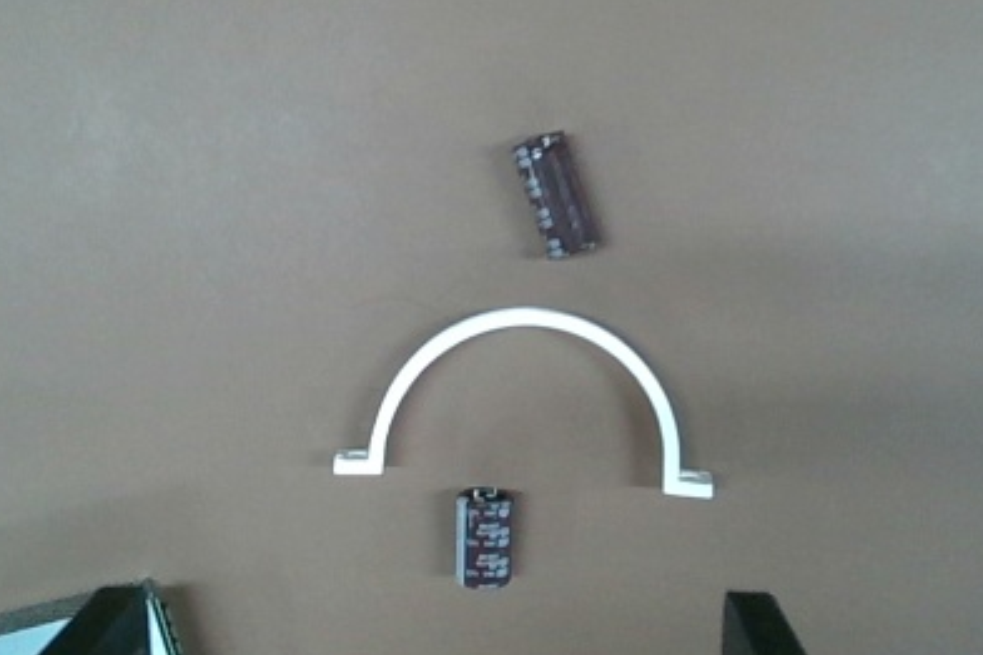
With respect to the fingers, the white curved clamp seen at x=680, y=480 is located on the right.
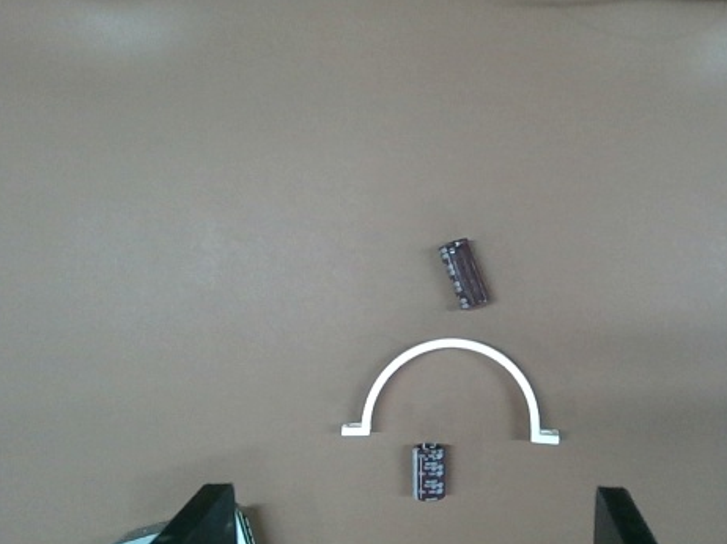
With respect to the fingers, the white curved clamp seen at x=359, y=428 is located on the left.
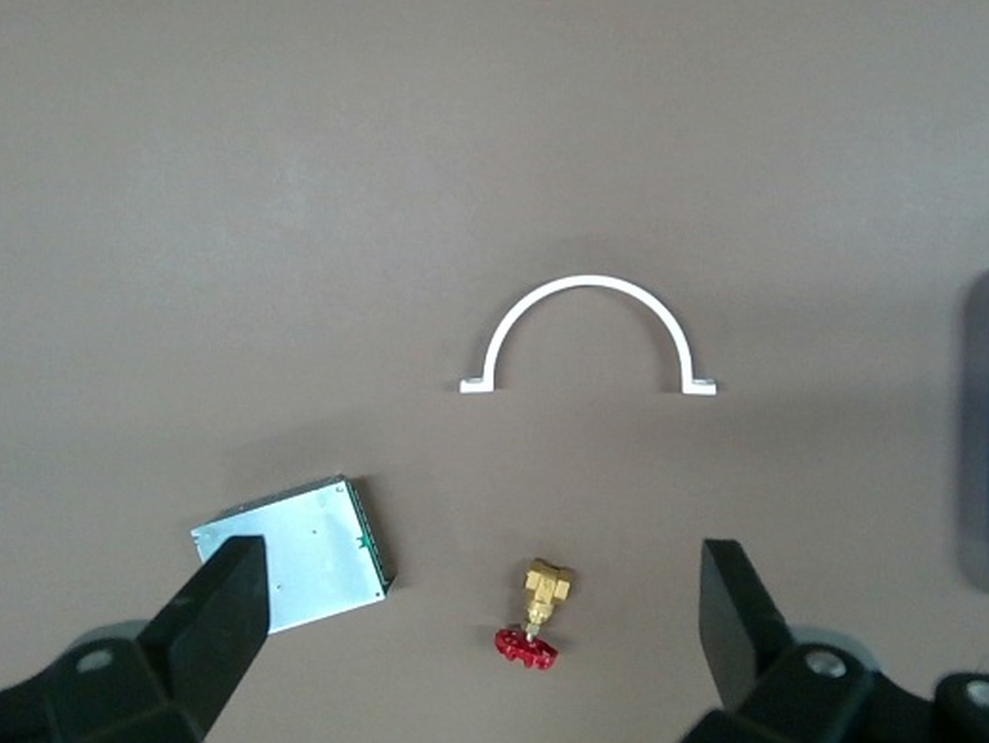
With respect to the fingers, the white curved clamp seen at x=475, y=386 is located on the left.
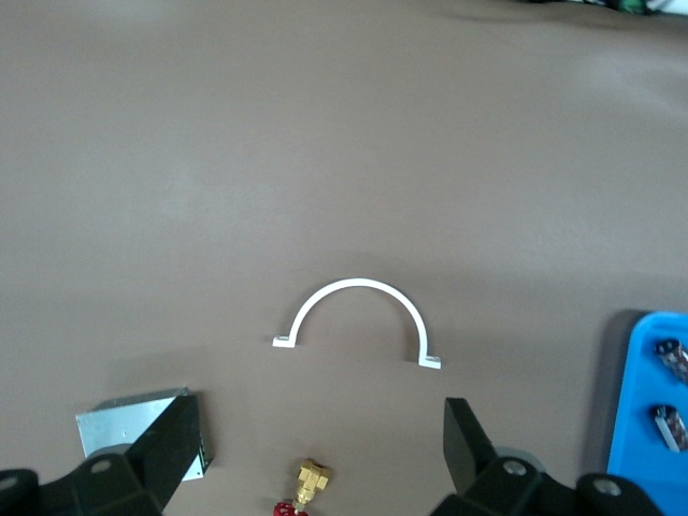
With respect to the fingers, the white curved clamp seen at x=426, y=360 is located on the right.
